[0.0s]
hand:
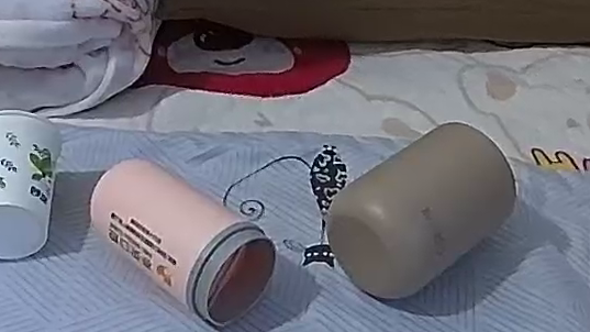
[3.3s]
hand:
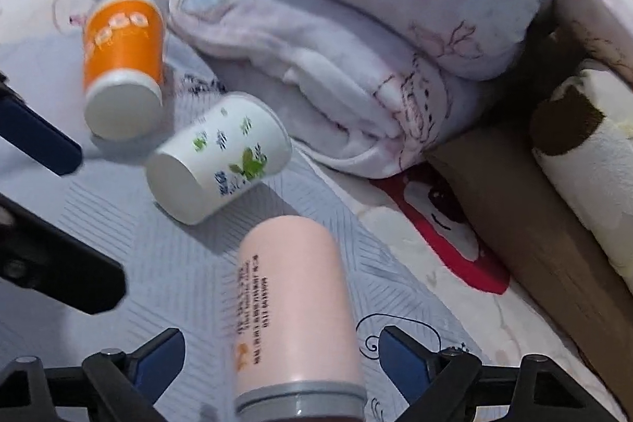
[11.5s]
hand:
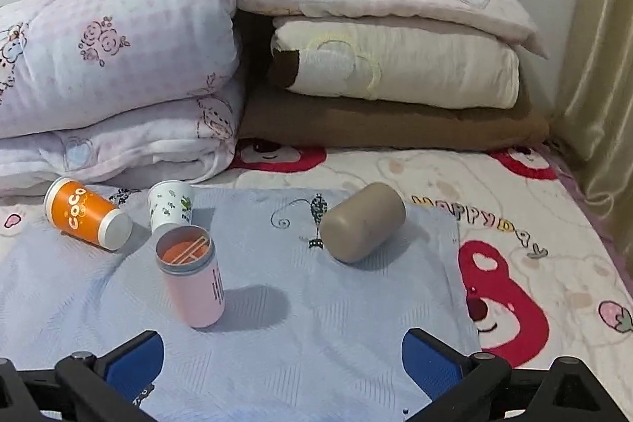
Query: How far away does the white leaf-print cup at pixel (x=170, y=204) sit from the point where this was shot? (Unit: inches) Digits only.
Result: 20.6
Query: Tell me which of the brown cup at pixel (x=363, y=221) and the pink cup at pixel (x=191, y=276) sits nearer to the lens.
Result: pink cup
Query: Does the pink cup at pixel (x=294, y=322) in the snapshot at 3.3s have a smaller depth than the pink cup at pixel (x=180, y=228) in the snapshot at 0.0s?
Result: yes
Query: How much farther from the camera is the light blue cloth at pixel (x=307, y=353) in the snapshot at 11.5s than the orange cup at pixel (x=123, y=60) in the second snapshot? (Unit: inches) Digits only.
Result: 7.1
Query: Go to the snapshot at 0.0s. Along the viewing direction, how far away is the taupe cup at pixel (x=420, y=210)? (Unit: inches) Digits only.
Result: 18.4
